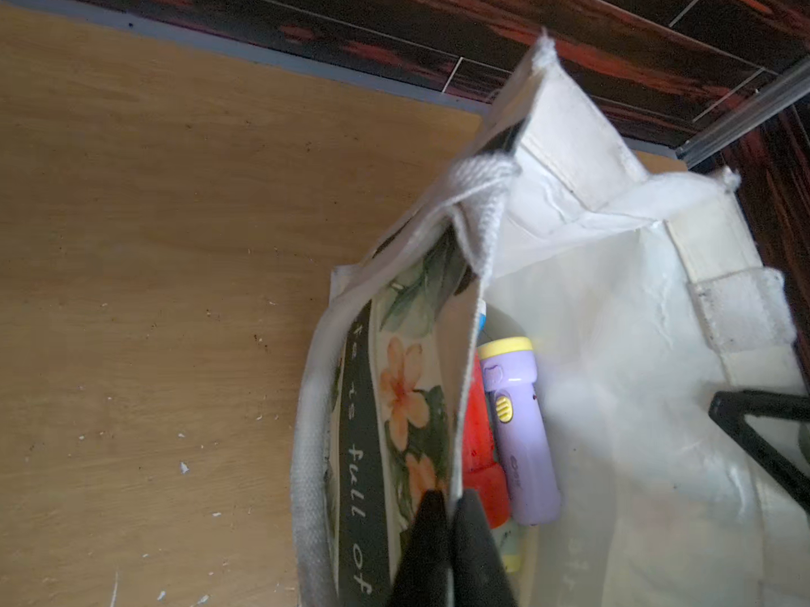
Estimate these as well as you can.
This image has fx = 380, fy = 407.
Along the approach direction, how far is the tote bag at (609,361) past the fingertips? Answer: 13.2cm
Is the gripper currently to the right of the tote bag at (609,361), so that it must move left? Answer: no
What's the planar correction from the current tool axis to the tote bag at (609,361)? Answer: 10.6cm right, 5.6cm down
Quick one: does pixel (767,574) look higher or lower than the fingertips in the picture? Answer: lower
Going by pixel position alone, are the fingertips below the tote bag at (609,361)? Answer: yes
